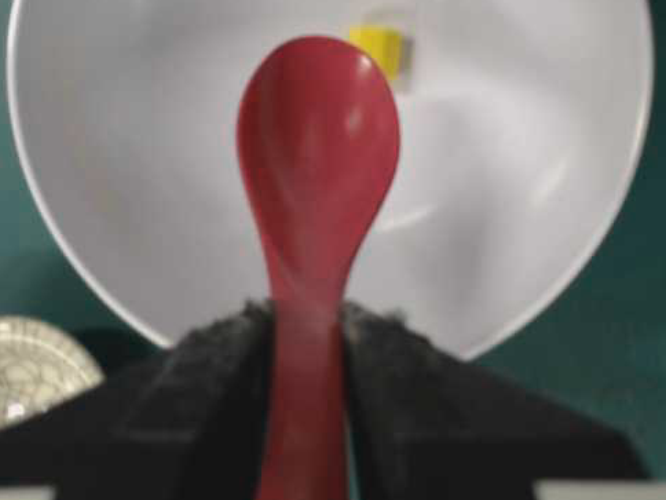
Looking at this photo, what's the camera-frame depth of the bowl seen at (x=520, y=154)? about 0.248 m
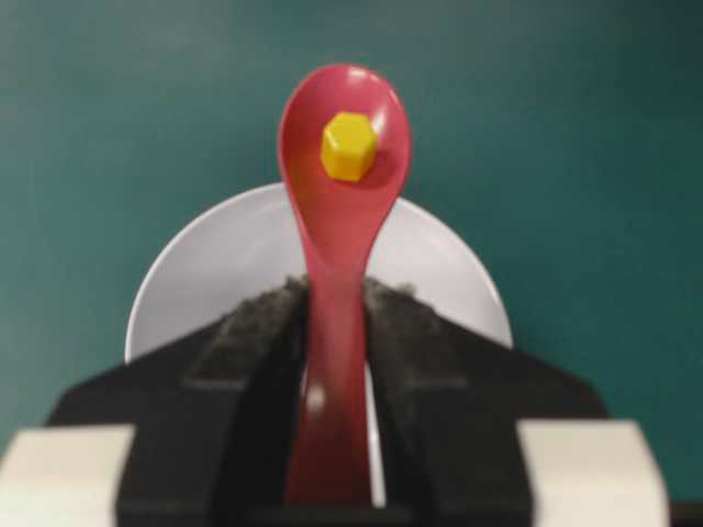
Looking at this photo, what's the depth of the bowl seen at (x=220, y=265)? about 0.317 m
